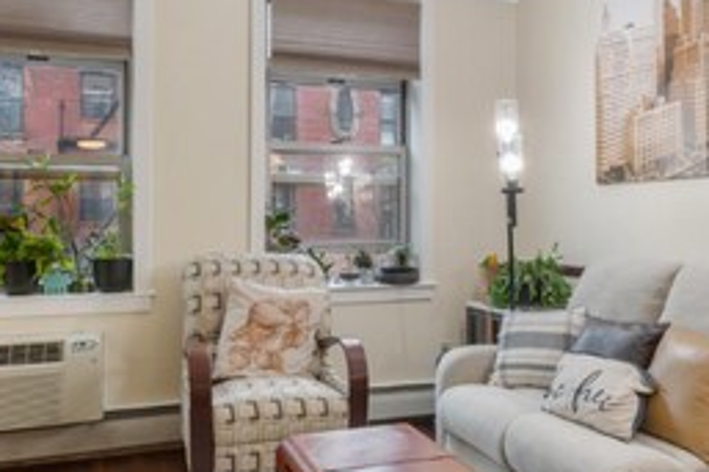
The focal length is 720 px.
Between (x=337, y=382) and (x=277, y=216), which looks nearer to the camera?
(x=337, y=382)

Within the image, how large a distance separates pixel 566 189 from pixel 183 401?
2.30 meters

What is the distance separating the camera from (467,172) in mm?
4381

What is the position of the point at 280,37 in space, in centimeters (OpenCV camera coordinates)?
(-40, -112, 404)

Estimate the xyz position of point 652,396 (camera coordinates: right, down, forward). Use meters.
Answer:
(1.01, 0.53, 2.37)

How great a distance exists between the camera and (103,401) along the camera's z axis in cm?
370

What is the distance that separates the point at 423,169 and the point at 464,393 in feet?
5.67

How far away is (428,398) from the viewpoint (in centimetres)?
430

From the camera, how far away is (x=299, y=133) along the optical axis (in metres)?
4.27

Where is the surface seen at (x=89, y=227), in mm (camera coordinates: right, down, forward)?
(-1384, -52, 3954)

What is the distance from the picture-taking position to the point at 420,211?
14.3ft

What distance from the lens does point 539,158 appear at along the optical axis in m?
4.24

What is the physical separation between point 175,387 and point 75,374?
0.51 meters

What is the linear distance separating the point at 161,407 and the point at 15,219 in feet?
3.89

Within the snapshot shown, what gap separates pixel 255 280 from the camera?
364cm

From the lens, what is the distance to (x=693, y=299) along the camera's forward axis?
2618mm

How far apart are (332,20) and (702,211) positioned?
2267 mm

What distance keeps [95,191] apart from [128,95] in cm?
54

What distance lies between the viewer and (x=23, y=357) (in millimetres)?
3522
